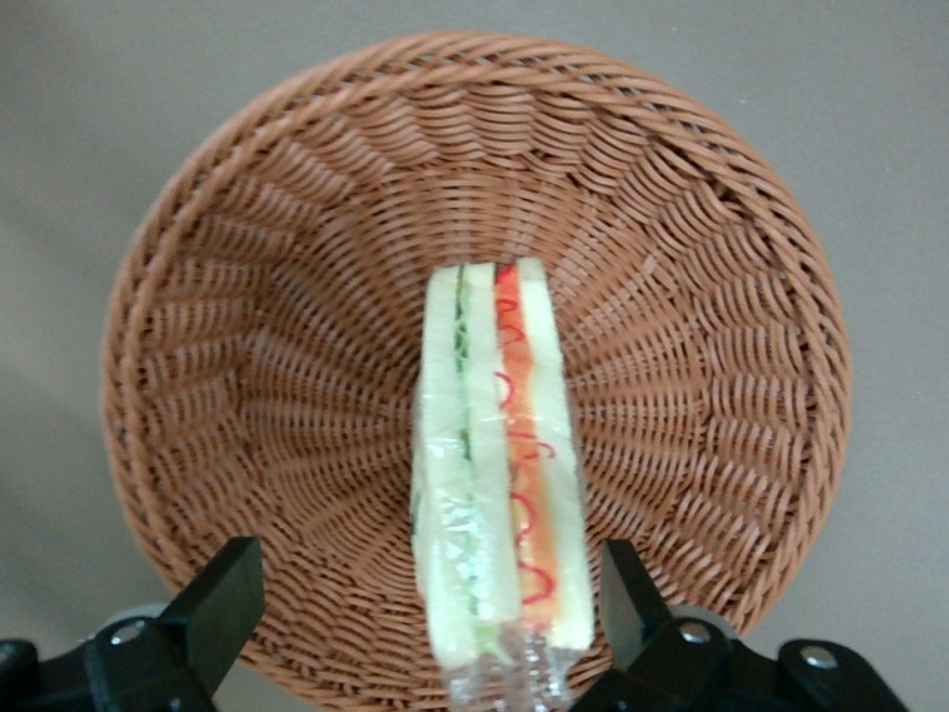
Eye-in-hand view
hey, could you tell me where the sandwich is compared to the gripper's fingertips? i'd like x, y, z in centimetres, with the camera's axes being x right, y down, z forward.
[1.8, -2.0, 2.4]
